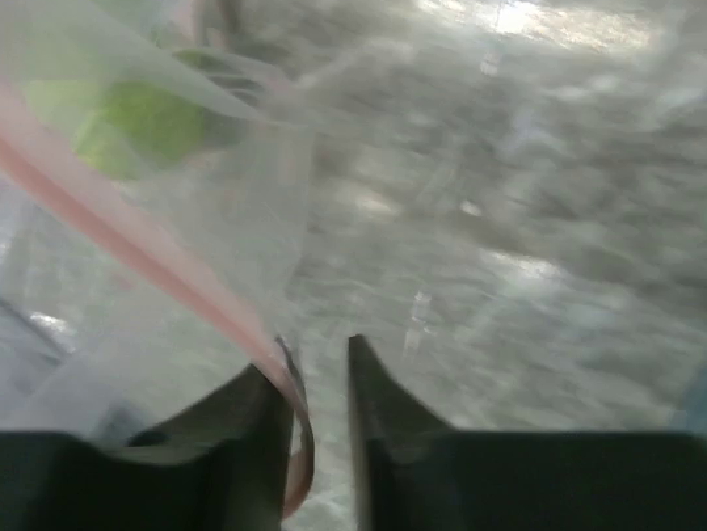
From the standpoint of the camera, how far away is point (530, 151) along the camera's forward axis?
19.9cm

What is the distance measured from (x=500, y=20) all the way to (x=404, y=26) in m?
0.040

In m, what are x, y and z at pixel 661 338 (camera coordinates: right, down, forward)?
(0.113, 0.027, 0.189)

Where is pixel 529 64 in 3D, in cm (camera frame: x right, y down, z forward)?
(6.4, -7.3, 19.1)

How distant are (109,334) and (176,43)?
0.246 m

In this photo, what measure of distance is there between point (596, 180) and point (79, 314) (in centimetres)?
41.5

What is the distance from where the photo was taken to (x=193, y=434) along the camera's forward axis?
7.6 cm

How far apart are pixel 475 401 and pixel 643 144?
0.128 m

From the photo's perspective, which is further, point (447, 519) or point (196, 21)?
point (196, 21)

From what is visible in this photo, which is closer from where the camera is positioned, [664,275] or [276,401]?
[276,401]

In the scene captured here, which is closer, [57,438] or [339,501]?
[57,438]

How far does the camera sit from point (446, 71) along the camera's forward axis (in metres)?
0.209

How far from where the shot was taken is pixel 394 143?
0.752ft

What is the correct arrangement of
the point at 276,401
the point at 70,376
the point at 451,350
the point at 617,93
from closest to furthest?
the point at 276,401 → the point at 617,93 → the point at 451,350 → the point at 70,376

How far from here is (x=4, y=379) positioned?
538 millimetres

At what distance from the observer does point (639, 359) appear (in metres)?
0.195

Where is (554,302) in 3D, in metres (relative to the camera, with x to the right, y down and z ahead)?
(0.080, 0.015, 0.208)

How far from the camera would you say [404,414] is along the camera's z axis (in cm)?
8.7

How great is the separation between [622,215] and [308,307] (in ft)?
0.524

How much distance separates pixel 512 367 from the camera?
225mm

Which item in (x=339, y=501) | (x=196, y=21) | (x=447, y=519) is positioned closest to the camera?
(x=447, y=519)

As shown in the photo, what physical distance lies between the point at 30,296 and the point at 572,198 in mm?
489

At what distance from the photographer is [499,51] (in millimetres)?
196
